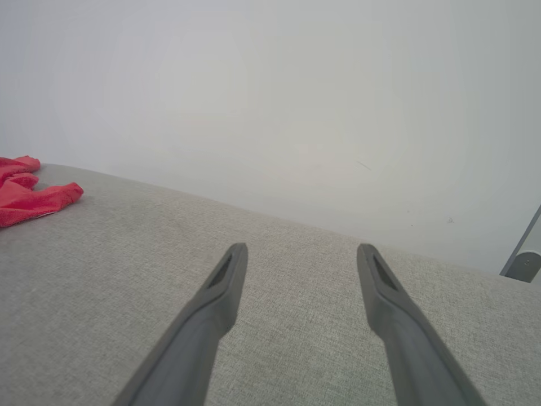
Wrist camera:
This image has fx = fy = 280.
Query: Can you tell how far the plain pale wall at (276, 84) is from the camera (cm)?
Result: approximately 41.8 centimetres
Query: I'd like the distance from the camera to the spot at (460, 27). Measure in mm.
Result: approximately 283 millimetres
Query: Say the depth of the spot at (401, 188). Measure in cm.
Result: approximately 40.6 centimetres
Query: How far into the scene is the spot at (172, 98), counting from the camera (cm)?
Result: approximately 52.0 centimetres
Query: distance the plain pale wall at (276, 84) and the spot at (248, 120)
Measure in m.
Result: approximately 0.080 metres
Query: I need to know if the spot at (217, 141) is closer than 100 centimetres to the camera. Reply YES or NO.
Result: YES
